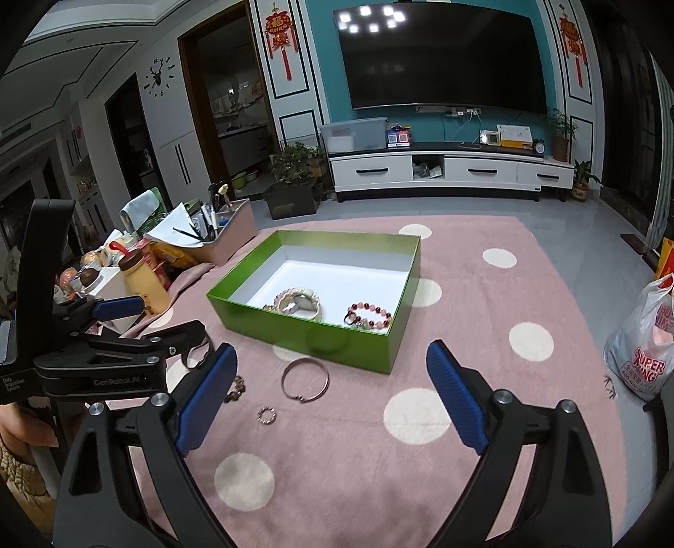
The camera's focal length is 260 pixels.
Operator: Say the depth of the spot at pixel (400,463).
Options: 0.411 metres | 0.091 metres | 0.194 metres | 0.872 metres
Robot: 0.194 metres
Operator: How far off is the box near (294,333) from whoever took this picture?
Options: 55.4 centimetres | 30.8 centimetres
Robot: 30.8 centimetres
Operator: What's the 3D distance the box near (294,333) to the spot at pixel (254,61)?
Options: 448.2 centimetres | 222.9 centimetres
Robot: 448.2 centimetres
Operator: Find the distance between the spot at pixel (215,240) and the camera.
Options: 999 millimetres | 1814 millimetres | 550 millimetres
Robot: 550 millimetres
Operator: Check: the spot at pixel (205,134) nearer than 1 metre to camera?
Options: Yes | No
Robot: No
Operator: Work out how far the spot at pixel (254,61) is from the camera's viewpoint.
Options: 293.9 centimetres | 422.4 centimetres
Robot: 293.9 centimetres
